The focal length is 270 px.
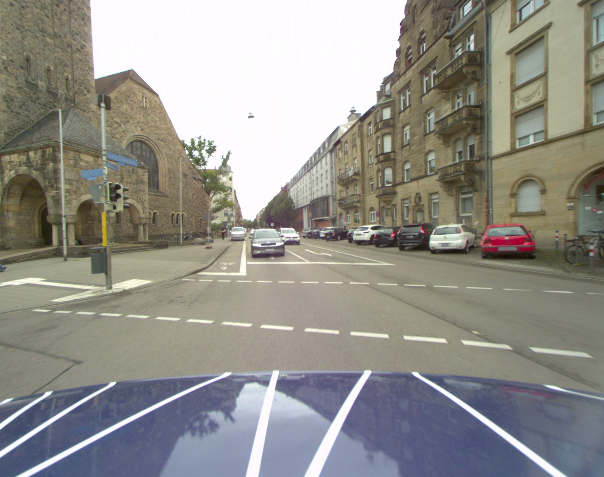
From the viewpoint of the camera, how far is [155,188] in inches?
1257

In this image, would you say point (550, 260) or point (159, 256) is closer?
point (550, 260)

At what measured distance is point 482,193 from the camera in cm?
1947

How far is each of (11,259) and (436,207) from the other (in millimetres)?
29218

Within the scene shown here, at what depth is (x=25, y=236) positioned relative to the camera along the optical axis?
16950 mm

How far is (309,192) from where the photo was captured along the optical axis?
69.3m

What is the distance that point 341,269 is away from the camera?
448 inches

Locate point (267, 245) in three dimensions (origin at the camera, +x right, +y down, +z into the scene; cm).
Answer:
(-200, 37, 1486)

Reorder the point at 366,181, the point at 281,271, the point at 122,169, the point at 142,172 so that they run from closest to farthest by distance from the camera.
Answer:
the point at 122,169 → the point at 281,271 → the point at 142,172 → the point at 366,181

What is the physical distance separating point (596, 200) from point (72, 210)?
28633 millimetres

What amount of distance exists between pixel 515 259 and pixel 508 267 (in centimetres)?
215

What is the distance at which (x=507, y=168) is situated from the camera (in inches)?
695

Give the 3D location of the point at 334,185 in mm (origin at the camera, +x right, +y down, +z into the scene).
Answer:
(5610, -9957, 51220)

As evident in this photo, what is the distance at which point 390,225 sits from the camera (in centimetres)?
3136

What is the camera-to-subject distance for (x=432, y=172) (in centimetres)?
2602

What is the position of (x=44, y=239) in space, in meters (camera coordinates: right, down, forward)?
(-19.66, 0.08, 18.93)

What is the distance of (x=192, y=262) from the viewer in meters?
13.4

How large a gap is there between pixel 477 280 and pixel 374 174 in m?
27.5

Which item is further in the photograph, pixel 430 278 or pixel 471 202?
pixel 471 202

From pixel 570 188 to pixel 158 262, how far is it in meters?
21.0

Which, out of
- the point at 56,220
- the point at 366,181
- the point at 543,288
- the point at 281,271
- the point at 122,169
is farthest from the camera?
the point at 366,181

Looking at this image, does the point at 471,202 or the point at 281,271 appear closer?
the point at 281,271

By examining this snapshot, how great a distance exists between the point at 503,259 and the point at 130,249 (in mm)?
21460
